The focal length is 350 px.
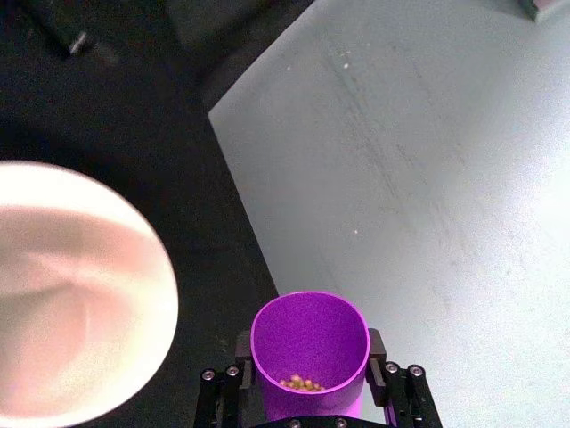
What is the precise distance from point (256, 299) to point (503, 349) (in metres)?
0.443

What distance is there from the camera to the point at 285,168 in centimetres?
79.5

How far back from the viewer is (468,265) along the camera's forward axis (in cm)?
60.3

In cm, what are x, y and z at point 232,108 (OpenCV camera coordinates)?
(-13.0, -26.8, 88.3)

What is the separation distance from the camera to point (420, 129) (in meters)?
0.652

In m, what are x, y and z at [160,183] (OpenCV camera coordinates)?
(-0.135, -0.034, 0.382)

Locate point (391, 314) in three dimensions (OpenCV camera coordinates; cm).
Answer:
(20.3, 18.9, 66.5)

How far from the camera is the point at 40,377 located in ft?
0.670

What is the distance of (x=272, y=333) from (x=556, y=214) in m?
0.578

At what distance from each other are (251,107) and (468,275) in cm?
59.5

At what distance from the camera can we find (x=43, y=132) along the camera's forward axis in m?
0.308

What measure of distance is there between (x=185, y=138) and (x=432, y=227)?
453 millimetres

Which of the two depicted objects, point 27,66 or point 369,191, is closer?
point 27,66

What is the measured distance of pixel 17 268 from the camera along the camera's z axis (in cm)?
21.5

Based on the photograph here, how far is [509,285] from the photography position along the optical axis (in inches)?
22.47

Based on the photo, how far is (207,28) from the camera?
753mm

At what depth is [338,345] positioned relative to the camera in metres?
0.166

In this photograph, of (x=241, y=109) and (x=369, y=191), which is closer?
(x=369, y=191)

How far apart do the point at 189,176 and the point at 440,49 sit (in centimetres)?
52.6

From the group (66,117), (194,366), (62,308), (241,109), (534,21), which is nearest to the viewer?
(62,308)

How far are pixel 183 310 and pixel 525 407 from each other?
1.875 feet

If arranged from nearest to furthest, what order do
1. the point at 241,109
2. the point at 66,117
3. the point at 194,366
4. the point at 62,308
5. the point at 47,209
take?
the point at 47,209, the point at 62,308, the point at 194,366, the point at 66,117, the point at 241,109

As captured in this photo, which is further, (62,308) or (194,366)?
(194,366)
